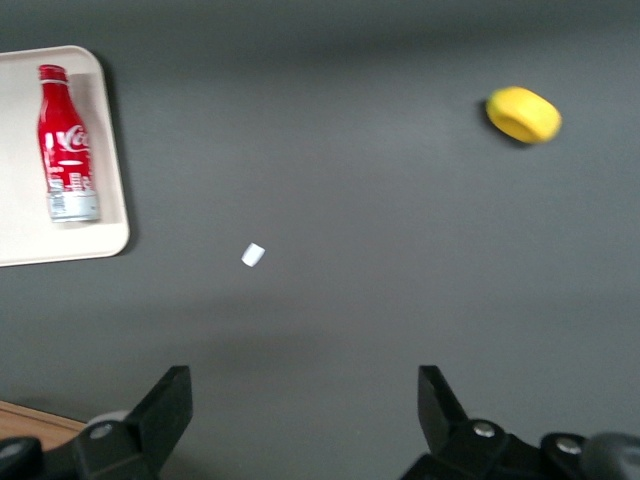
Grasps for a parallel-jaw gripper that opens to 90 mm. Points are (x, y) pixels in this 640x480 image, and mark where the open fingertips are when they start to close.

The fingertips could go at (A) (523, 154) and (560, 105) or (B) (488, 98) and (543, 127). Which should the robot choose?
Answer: A

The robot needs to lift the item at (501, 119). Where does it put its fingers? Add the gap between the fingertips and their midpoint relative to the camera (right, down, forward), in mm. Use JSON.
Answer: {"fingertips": [[505, 139], [536, 92]], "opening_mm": 62, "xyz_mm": [226, -144, 441]}

